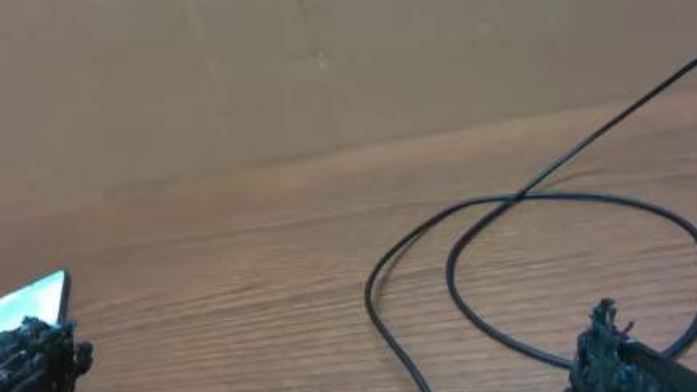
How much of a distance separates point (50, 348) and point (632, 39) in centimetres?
60.1

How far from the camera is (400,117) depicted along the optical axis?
0.63 meters

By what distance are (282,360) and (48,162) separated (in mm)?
593

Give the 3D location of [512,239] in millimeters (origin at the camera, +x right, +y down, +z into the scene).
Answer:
(128, 33, 417)

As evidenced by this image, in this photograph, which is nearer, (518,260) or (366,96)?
(518,260)

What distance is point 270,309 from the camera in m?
0.42

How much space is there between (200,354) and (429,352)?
0.17 m

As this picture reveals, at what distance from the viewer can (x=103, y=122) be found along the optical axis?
0.71m

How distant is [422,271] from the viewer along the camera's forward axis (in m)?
0.41

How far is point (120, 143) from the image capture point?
0.72 metres

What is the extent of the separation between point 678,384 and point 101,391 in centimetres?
41.3

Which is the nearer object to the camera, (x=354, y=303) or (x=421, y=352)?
(x=421, y=352)

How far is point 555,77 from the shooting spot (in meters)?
0.57

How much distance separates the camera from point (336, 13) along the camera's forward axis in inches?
22.89

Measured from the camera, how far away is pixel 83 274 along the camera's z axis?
56.0 centimetres

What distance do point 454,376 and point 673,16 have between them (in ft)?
1.45

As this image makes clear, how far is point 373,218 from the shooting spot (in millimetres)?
502

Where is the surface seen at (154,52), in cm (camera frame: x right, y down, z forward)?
(-25.0, -18.5, 64.5)

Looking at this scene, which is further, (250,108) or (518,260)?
(250,108)

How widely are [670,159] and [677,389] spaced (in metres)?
0.45

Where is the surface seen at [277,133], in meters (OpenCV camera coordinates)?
(-0.094, -0.082, 0.673)

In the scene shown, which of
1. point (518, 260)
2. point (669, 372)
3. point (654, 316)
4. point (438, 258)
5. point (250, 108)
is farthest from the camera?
point (250, 108)

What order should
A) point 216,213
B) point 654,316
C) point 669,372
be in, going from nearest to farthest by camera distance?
point 669,372 < point 654,316 < point 216,213
